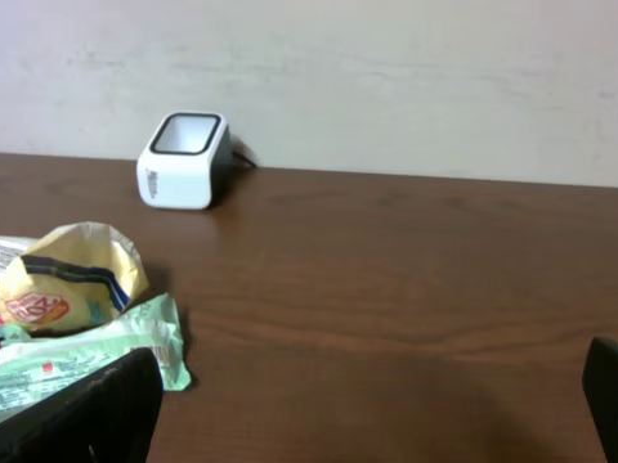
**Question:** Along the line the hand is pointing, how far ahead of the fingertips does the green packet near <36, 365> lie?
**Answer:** about 4.9 inches

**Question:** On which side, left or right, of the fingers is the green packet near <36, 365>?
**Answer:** left

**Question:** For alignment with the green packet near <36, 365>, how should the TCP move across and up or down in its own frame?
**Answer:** left 8.0 inches, down 4.4 inches

